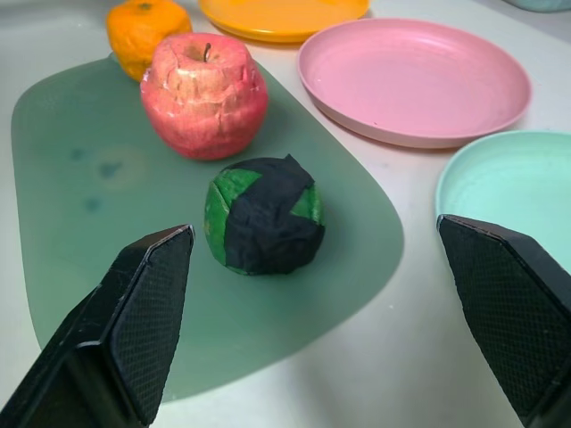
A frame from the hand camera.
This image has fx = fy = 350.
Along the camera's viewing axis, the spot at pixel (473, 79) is 33.1 centimetres out.
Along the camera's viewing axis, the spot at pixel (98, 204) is 23.1 centimetres out.
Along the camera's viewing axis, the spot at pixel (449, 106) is 30.9 centimetres out.
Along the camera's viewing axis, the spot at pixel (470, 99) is 31.3 centimetres out.
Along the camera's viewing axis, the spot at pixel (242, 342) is 17.7 centimetres out.
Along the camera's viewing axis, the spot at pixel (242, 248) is 16.8 centimetres out.
